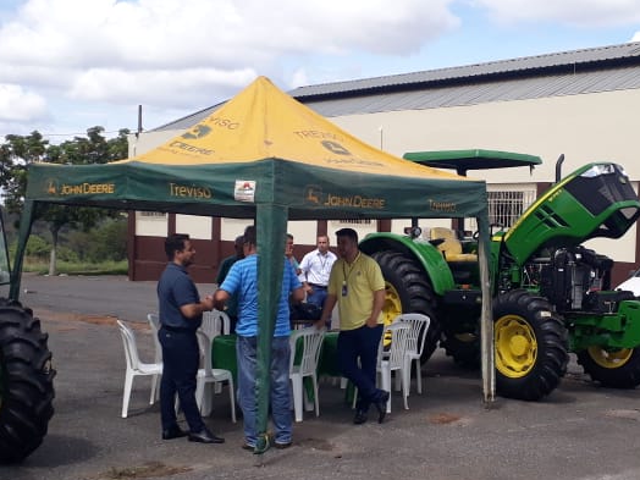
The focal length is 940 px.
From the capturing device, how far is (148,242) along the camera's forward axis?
99.1 ft

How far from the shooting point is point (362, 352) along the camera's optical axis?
8.26 meters

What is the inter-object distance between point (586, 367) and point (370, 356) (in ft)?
10.7

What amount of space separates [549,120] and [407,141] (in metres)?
4.24

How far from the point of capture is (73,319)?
16853 mm

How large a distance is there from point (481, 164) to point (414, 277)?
1.67 metres

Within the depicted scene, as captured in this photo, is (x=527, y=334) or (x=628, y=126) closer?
(x=527, y=334)

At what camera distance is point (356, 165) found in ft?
29.2

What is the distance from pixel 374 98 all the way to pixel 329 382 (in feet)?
62.0

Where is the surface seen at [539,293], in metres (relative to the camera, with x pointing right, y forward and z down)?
(2.41, 10.17, 0.59)

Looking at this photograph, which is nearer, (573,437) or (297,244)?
(573,437)

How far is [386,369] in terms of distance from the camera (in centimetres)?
866

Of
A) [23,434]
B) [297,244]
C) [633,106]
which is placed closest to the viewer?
[23,434]

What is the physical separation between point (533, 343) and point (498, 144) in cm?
1317

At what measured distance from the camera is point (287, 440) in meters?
7.38

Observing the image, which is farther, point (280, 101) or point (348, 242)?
point (280, 101)

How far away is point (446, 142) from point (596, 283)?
1299 centimetres

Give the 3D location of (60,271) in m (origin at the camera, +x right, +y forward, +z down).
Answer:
(-9.20, 34.89, 1.14)

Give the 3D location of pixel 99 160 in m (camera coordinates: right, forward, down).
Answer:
(-8.30, 36.99, -3.01)

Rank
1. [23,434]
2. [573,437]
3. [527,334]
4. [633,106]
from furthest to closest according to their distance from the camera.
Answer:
[633,106] > [527,334] > [573,437] > [23,434]

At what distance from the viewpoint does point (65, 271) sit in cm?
3490

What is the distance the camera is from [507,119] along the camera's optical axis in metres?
21.6

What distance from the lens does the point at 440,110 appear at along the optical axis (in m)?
23.1
